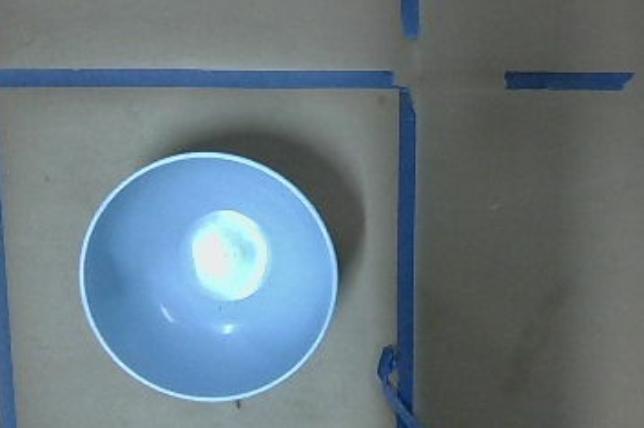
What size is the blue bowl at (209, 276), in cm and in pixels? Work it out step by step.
True size ≈ 13.6 cm
Edges: (80, 276), (336, 276)
Size in the image = 336 - 80 = 256 px
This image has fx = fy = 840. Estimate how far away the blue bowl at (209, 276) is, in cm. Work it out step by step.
Distance from the camera = focal length · true size / size in the image = 840 · 13.6 / 256 = 44.6 cm
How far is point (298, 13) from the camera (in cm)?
46.9
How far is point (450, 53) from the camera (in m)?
0.474
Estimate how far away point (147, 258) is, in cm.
47.8
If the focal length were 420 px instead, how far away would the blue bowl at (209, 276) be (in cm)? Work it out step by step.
Distance from the camera = focal length · true size / size in the image = 420 · 13.6 / 256 = 22.3 cm
